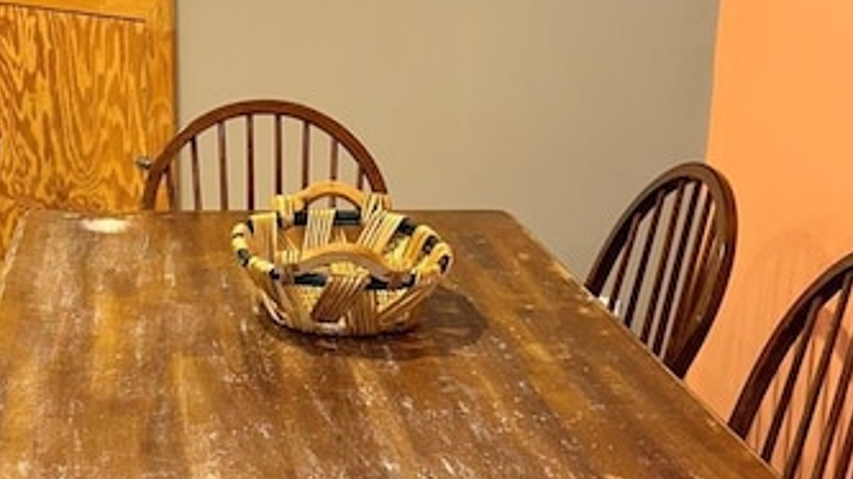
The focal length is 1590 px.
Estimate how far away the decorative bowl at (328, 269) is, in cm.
196.4
